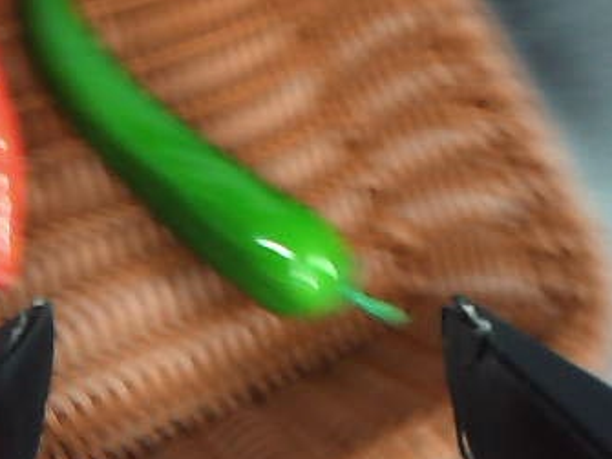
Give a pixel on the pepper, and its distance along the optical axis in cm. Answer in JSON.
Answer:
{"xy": [183, 165], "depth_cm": 23.6}

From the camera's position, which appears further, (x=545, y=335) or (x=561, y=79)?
(x=561, y=79)

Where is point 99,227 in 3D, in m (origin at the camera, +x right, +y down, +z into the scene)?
(-0.064, 0.000, 0.253)

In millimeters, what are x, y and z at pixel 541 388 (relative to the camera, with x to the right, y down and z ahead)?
(28, 19, 103)

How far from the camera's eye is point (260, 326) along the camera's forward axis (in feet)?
0.863

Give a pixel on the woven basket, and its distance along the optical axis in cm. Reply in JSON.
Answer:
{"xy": [419, 86], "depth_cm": 26.3}

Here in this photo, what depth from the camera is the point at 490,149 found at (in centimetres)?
25.3

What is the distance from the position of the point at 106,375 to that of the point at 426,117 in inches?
4.96

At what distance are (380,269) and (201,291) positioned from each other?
6.1cm

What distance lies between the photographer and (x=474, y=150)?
25.7cm

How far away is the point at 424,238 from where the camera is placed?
0.907 ft

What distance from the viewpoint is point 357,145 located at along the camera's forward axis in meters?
0.283

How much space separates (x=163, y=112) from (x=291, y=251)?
0.055m

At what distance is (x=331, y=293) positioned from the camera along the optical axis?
242 mm

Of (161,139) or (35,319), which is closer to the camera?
(35,319)

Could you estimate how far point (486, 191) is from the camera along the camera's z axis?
0.849ft

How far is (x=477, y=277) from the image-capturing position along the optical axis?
0.268 metres

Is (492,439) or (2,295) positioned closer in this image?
(492,439)

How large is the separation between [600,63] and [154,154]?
0.202 m
